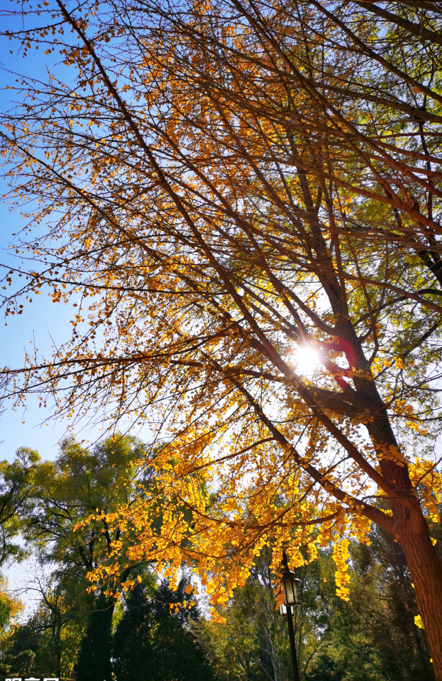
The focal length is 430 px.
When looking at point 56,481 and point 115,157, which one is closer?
point 115,157

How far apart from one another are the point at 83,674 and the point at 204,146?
15113mm

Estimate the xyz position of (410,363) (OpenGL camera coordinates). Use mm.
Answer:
(2320, -279, -5227)

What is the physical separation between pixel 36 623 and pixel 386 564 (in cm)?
1358

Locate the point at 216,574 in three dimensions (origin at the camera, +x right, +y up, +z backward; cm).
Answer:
(-5, -285, -519)

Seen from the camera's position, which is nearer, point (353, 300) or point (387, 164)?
point (387, 164)

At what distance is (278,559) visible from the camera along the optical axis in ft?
21.7

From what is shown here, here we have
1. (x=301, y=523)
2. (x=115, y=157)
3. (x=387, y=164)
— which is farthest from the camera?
(x=301, y=523)

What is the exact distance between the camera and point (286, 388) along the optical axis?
16.7ft

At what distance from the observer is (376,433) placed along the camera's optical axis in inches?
203

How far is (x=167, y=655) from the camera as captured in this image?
13256 millimetres

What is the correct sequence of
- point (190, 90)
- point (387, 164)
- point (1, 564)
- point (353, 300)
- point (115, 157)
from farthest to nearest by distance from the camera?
point (1, 564) > point (353, 300) > point (115, 157) > point (190, 90) > point (387, 164)

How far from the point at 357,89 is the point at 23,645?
816 inches

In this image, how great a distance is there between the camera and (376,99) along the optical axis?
2.47 m

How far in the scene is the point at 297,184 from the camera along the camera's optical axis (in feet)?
19.5

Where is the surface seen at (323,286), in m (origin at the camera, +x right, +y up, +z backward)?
(1.39, 0.73, -5.78)

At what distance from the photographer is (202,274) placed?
13.7 ft

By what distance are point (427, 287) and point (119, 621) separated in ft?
48.0

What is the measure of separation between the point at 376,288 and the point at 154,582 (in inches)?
536

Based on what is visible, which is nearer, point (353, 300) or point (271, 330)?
point (271, 330)

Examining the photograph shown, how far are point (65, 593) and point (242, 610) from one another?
6.09 metres

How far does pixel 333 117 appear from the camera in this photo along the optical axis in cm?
329

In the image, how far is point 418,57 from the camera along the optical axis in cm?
412
